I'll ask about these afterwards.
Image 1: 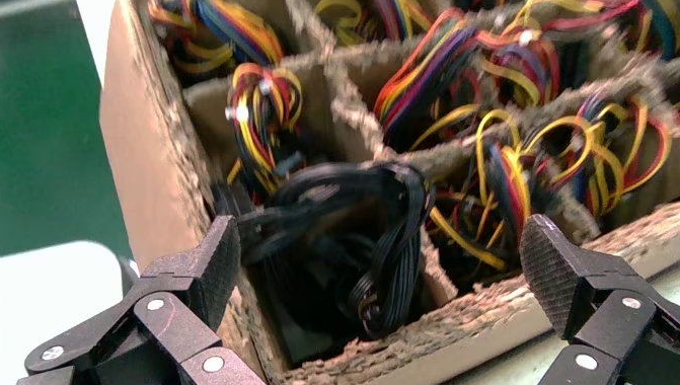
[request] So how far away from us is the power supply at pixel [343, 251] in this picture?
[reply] 24.5 cm
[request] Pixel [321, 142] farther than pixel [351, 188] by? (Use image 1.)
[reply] 8.8 cm
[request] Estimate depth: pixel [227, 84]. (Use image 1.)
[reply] 26.6 cm
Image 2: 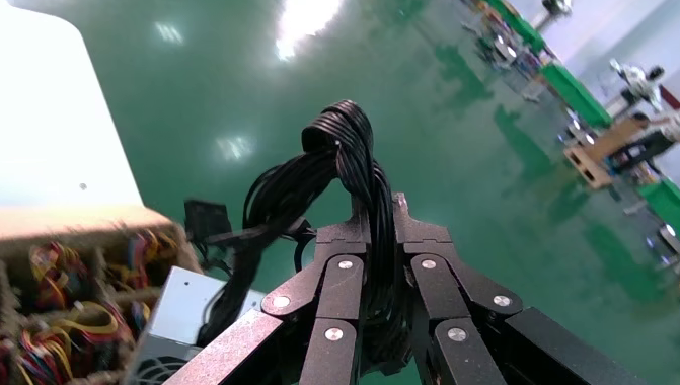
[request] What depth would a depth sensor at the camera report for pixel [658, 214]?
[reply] 500.3 cm
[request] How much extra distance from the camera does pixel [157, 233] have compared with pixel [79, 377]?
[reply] 11.9 cm
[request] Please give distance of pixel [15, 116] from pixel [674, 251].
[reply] 614.9 cm
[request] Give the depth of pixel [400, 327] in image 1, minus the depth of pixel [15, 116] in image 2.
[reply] -61.0 cm
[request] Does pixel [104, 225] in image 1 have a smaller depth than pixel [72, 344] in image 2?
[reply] no
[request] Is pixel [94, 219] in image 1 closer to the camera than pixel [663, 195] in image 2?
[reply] yes
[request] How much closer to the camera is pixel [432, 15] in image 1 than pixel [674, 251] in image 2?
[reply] 467.5 cm
